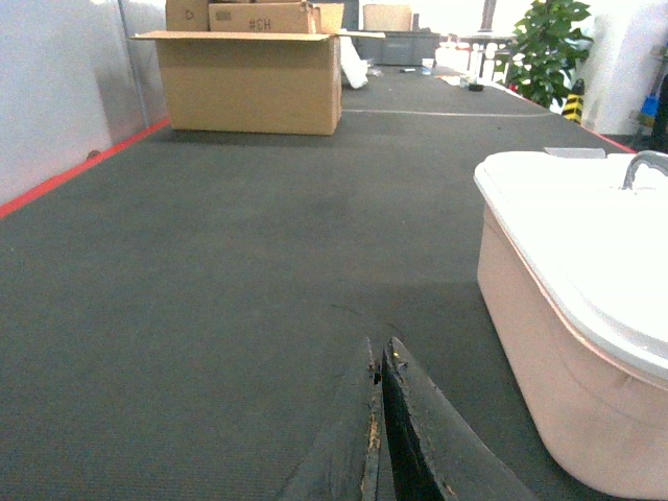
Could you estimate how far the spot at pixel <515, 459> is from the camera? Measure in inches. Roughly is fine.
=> From the viewpoint of this photo, the spot at pixel <515, 459> is 13 in away.
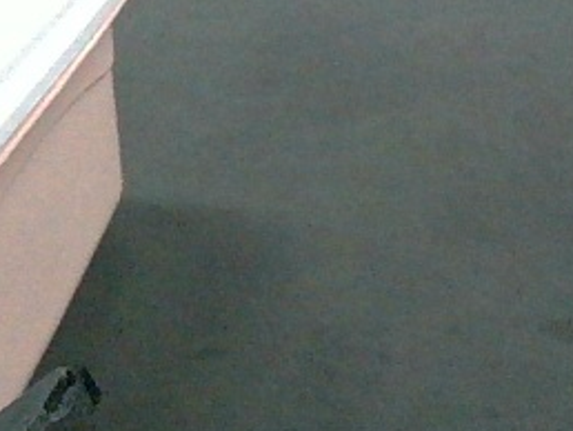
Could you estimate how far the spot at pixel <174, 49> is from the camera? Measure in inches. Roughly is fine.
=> From the viewpoint of this photo, the spot at pixel <174, 49> is 30 in away.
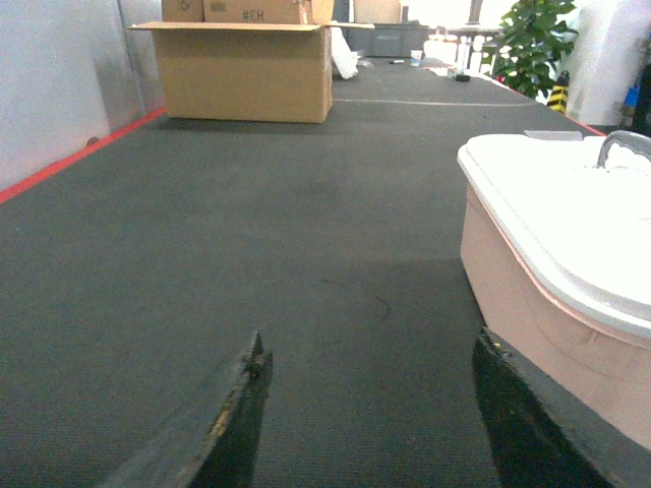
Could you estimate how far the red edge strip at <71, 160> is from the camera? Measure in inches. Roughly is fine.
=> From the viewpoint of this photo, the red edge strip at <71, 160> is 35 in away.
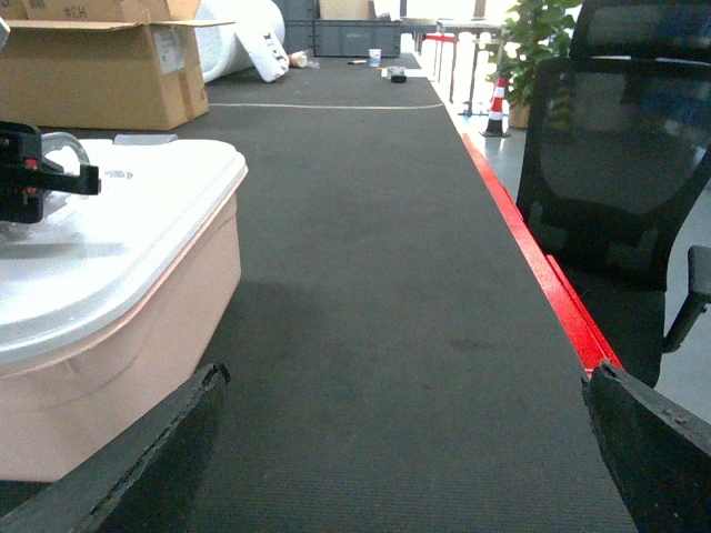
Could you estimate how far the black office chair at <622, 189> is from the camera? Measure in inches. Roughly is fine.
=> From the viewpoint of this photo, the black office chair at <622, 189> is 48 in away.
